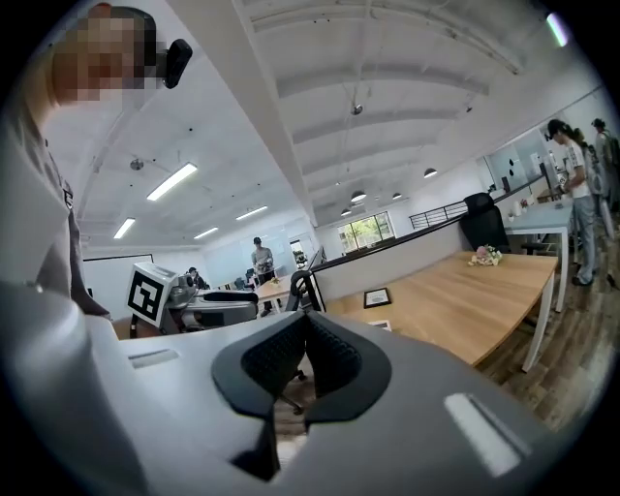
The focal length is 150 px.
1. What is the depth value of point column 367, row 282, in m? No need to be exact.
Roughly 1.01 meters.
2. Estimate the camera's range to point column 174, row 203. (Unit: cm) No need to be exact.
Close to 353 centimeters.
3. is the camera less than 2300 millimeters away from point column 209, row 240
No.
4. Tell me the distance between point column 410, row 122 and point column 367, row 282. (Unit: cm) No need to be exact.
My estimate is 506 centimeters.
